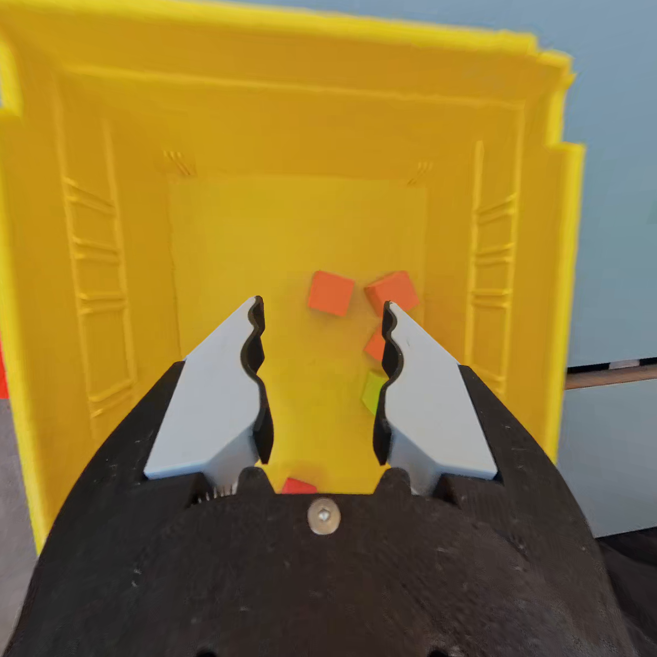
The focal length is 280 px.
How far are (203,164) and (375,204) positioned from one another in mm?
118

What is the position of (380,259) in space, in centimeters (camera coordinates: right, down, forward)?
(3.9, -5.1, 20.7)

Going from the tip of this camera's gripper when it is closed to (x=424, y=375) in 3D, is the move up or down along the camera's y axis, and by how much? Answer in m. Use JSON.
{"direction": "down", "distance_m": 0.029}

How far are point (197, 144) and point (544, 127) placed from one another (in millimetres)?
172

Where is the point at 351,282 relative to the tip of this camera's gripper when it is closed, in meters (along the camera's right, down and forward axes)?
(0.015, -0.015, 0.027)

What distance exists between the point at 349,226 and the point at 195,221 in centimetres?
10.7

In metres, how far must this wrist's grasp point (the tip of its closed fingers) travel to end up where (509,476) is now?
0.111

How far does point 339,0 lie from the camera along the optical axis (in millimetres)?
184

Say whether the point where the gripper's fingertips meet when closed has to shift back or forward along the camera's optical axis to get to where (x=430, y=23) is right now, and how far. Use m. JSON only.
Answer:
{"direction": "forward", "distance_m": 0.040}

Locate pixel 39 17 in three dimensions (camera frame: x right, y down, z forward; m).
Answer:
(-0.093, -0.100, 0.089)

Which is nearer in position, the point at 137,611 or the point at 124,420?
the point at 137,611

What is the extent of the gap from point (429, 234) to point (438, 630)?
0.208 metres

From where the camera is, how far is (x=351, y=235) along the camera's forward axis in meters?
0.202

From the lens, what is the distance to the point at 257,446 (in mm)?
69

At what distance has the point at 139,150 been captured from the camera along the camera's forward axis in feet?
0.510

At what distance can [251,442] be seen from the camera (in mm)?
68

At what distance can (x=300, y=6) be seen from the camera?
18.2 centimetres

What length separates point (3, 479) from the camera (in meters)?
0.966

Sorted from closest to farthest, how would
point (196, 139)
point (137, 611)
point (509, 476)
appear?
1. point (137, 611)
2. point (509, 476)
3. point (196, 139)

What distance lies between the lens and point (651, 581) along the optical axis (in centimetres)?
23.5

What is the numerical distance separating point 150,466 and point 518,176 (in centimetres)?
18.2

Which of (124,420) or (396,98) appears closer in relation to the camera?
(124,420)

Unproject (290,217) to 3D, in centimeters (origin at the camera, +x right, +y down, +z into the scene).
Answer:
(-2.7, -7.8, 19.5)

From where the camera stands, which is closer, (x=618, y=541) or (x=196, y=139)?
(x=196, y=139)

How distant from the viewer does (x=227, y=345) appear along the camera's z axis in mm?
99

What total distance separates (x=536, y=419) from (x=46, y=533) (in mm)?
210

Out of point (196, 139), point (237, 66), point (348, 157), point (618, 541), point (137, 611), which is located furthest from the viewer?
point (618, 541)
